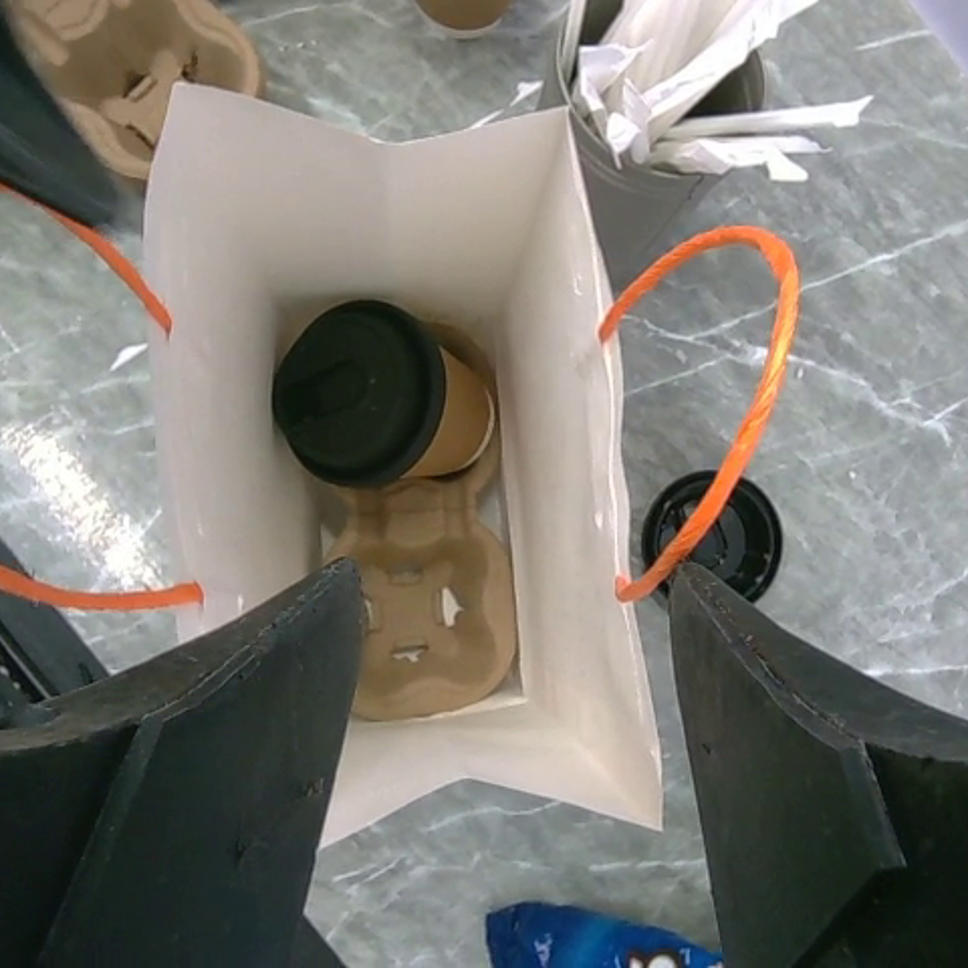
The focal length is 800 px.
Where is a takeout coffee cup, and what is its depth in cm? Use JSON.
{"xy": [378, 408], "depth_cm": 35.8}
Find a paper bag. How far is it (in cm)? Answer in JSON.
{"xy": [283, 216], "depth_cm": 26.9}
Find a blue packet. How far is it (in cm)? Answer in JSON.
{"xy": [531, 936], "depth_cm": 44.2}
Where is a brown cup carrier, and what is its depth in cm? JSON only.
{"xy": [109, 59], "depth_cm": 43.9}
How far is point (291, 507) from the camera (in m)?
0.380
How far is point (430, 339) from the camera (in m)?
0.365
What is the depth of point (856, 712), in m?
0.078
